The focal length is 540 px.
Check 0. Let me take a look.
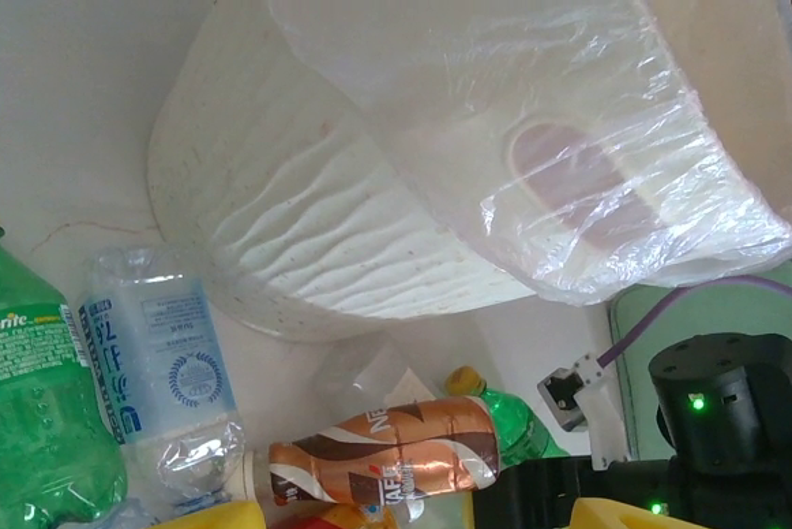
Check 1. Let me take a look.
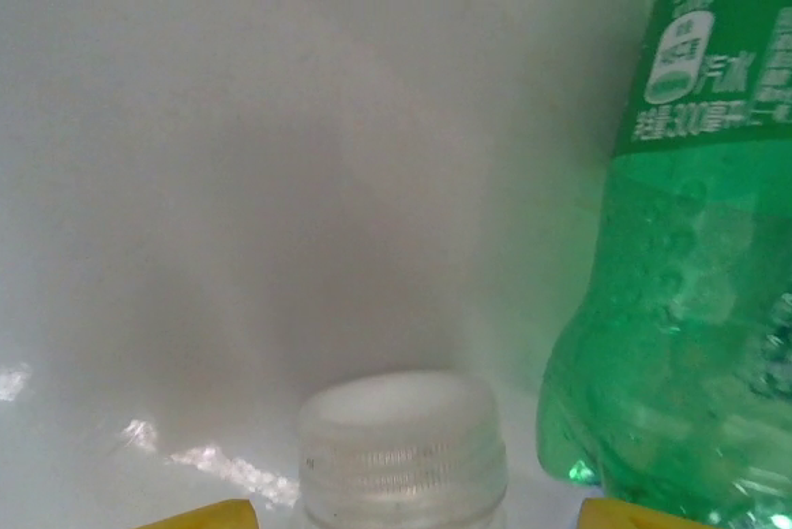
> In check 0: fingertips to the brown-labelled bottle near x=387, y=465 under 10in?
yes
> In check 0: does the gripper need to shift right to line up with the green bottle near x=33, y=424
no
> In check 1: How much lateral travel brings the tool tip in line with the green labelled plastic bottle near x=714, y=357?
The lateral move that lines the hand up with the green labelled plastic bottle near x=714, y=357 is 2in right.
